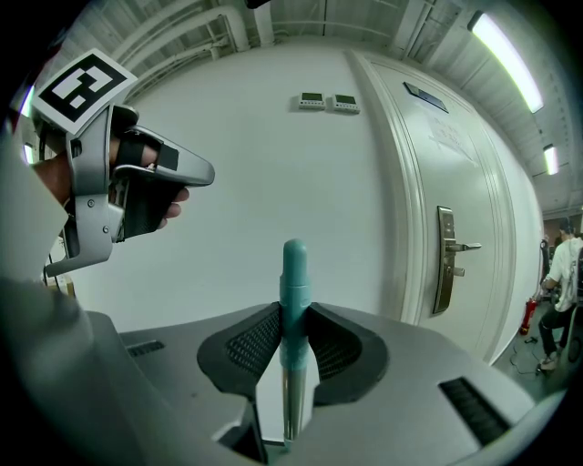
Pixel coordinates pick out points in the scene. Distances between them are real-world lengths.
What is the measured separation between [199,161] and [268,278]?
0.261 metres

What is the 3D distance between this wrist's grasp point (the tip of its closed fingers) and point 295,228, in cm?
21.5

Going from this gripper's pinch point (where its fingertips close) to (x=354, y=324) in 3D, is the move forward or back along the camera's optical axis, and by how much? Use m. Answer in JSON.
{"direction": "back", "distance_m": 0.043}

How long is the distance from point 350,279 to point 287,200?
0.777ft

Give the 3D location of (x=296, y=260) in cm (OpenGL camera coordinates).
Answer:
(0.1, -2.0, -9.7)

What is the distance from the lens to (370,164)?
323mm

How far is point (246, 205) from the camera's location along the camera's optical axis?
321 millimetres

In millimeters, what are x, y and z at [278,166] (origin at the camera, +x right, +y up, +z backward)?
(-43, 173, -329)

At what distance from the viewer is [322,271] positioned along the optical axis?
301 millimetres

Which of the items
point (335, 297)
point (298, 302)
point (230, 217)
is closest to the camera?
point (298, 302)

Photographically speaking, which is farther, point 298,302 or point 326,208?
point 326,208

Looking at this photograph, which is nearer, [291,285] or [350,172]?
[291,285]

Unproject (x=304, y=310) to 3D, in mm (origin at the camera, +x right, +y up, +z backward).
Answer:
(7, -59, -96)

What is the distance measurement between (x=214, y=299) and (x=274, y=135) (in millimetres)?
475

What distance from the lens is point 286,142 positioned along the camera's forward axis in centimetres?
33.6

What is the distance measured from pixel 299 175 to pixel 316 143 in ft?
0.370

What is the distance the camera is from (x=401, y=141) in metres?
0.315

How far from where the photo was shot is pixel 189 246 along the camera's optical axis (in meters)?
0.321

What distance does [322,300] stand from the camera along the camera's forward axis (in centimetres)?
29.4

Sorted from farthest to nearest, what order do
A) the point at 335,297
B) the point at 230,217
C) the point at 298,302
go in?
the point at 230,217 > the point at 335,297 > the point at 298,302

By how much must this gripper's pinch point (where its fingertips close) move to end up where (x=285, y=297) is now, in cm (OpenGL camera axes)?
(0.0, 0.5, 0.9)

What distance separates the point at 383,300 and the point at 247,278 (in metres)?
0.339

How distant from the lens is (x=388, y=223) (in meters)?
0.306

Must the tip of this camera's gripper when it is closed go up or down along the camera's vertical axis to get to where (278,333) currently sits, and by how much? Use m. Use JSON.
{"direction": "down", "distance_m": 0.027}

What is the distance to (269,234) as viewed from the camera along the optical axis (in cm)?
31.3

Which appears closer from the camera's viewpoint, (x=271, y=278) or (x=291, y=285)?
(x=291, y=285)

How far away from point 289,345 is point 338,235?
25.3 centimetres
